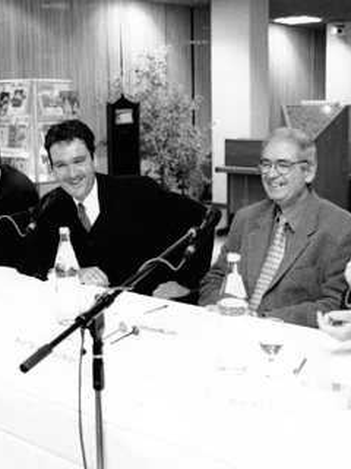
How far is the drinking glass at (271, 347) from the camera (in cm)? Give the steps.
Edge pixels: (271, 319), (271, 376)
Real span ≈ 15.3 cm
Span in the image = 376 - 319 = 57 px
Focal length ≈ 740 px
Depth = focal length * real span / span in the image = 740 * 15.3 / 57 = 198.6 cm
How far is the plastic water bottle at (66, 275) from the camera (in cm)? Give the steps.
Edge pixels: (67, 226), (66, 324)
Real span ≈ 32.7 cm
Span in the image = sqrt((67 - 66)^2 + (324 - 226)^2) = 98 px
Depth = focal length * real span / span in the image = 740 * 32.7 / 98 = 246.9 cm
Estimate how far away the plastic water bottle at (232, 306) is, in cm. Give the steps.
Edge pixels: (234, 252), (233, 372)
Real span ≈ 32.2 cm
Span in the image = sqrt((234 - 233)^2 + (372 - 252)^2) = 120 px
Depth = focal length * real span / span in the image = 740 * 32.2 / 120 = 198.6 cm
